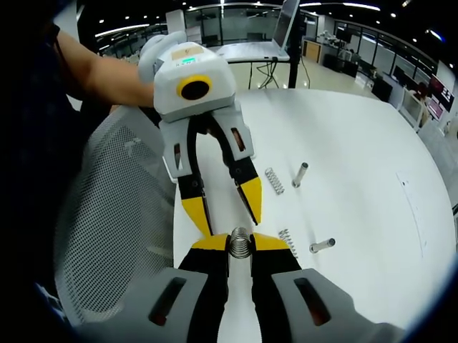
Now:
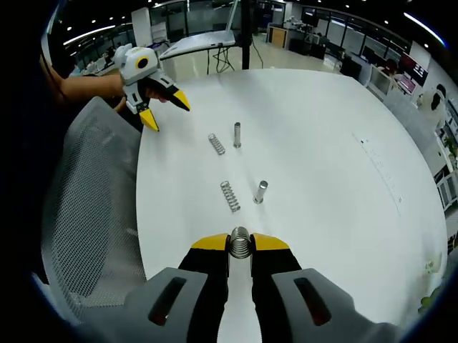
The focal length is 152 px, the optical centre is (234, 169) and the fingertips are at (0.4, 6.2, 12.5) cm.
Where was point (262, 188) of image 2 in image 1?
[329, 245]
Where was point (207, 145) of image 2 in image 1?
[264, 180]
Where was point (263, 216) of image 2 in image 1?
[316, 264]
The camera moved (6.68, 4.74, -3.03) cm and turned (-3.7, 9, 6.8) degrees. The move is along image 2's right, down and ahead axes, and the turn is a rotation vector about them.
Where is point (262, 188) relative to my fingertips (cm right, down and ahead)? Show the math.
Same point in image 1: (329, 245)
Lens distortion: too large to triangulate
Depth by eye ≈ 19.8 cm
Right of the camera ≈ 3.8 cm
Down from the camera ≈ 2.5 cm
From the fingertips = (right, down, depth) - fingertips = (3.8, 2.5, 19.8) - (0.4, 6.2, 12.5) = (3.4, -3.7, 7.3) cm
Between the fingers? no
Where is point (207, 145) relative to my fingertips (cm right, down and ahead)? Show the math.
Same point in image 1: (264, 180)
Lens distortion: small
Without the rotation = (264, 180) rotated by (3.7, -9, -6.8) degrees = (240, 168)
Parallax in x = 240 - 207 = 33 px
Pixels from centre = 240 - 234 = 6 px
Depth = (focal length · move right - pixels from centre · move ahead) / parallax = (152 · 6.68 - 6 · (-3.03)) / 33 = (1015.36 - (-18.18)) / 33 = 1033.54 / 33 = 31.3 cm
Right of the camera = (x - centre x) · depth / focal length = (207 - 234) · 31.3 / 152 = -5.6 cm
Down from the camera = (y - centre y) · depth / focal length = (145 - 169) · 31.3 / 152 = -4.9 cm
From the fingertips = (right, down, depth) - fingertips = (-5.6, -4.9, 31.3) - (0.4, 6.2, 12.5) = (-6.0, -11.1, 18.8) cm
Between the fingers? no
